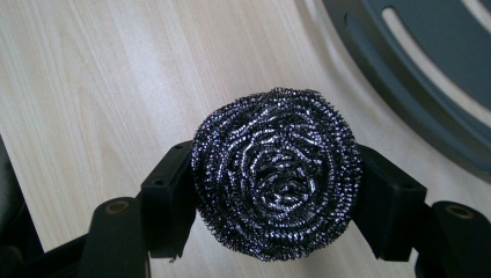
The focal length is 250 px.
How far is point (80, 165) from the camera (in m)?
0.170
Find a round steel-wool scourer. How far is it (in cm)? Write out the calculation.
Position in the image: (277, 160)
Edges: (264, 92), (291, 258)
Span in the image = sqrt((291 - 264)^2 + (258 - 92)^2) = 168 px
Actual span ≈ 4.6 cm
Depth = focal length * actual span / span in the image = 250 * 4.6 / 168 = 6.8 cm
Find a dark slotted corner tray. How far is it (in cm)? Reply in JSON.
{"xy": [448, 35], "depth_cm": 14.4}
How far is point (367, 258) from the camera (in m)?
0.151
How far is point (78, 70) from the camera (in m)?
0.168
